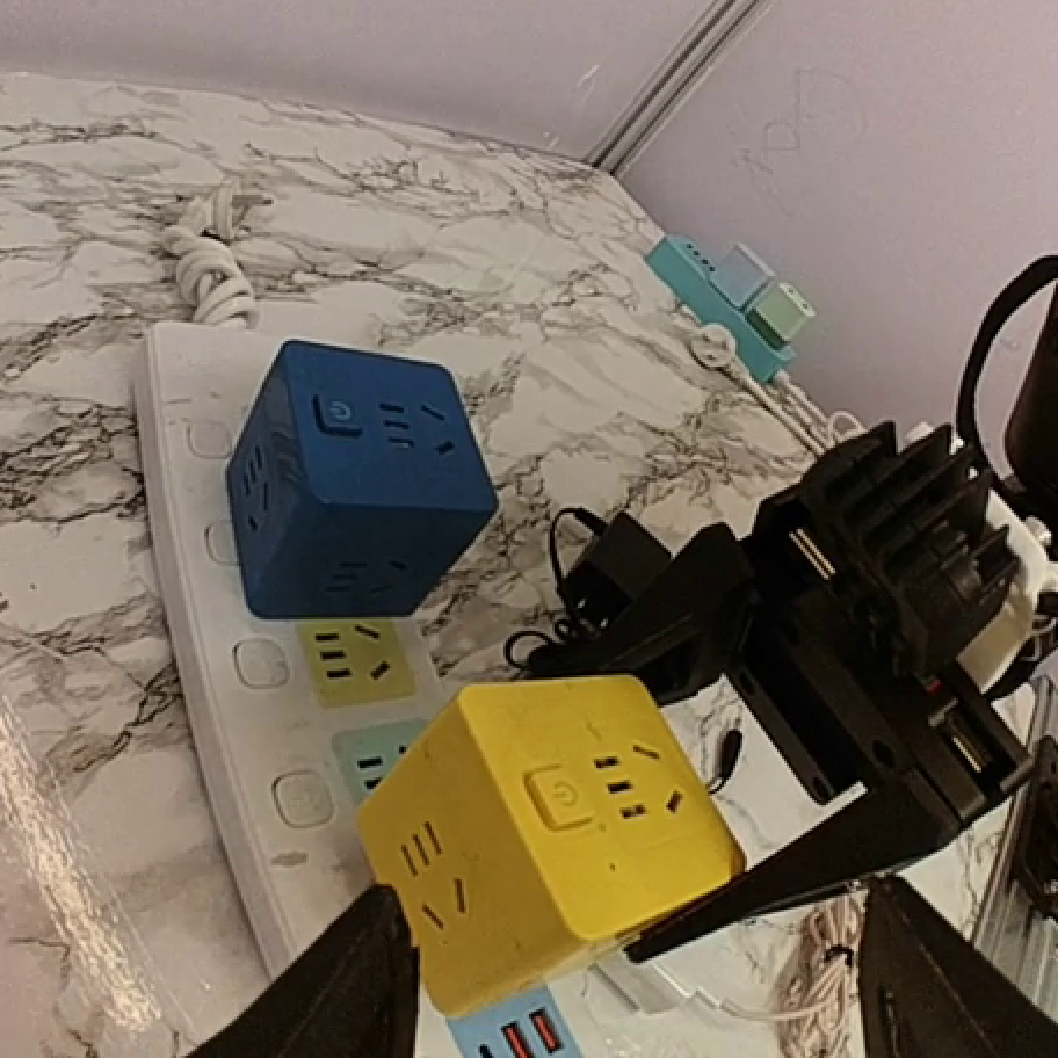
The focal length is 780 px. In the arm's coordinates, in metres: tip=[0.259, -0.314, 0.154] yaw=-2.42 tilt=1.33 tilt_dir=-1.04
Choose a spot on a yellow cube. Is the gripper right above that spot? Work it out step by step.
Yellow cube: at (546, 820)
Going straight down, the gripper lands at: (311, 1030)
Gap right in the picture ≈ 0.009 m
Gap up in the picture ≈ 0.035 m
Picture right, in the arm's axes = (cos(yaw), sin(yaw)) = (cos(-2.42), sin(-2.42)) = (-0.751, -0.661)
Picture up, in the arm's axes = (-sin(yaw), cos(yaw)) = (0.661, -0.751)
Move = gap right × picture right + gap up × picture up = 0.009 × (-0.751, -0.661) + 0.035 × (0.661, -0.751) = (0.016, -0.032) m
Target = tip + move = (0.259, -0.314) + (0.016, -0.032) = (0.275, -0.346) m
Length of the move = √(0.016² + (-0.032)²) = 0.036 m
Lined up (within 0.02 m)? 0.036 ≥ 0.02, so no
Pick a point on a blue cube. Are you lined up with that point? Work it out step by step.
Blue cube: at (360, 483)
Going straight down, the gripper lands at: (311, 1030)
Gap right in the picture ≈ -0.043 m, after correcting for the viewing angle (in raw pixels, the point is right of the landing spot)
Gap up in the picture ≈ 0.118 m
Picture right, in the arm's axes = (cos(yaw), sin(yaw)) = (cos(-2.42), sin(-2.42)) = (-0.751, -0.661)
Picture up, in the arm's axes = (-sin(yaw), cos(yaw)) = (0.661, -0.751)
Move = gap right × picture right + gap up × picture up = -0.043 × (-0.751, -0.661) + 0.118 × (0.661, -0.751) = (0.110, -0.060) m
Target = tip + move = (0.259, -0.314) + (0.110, -0.060) = (0.369, -0.374) m
Length of the move = √(0.110² + (-0.060)²) = 0.125 m
Lined up (within 0.02 m)? 0.125 ≥ 0.02, so no
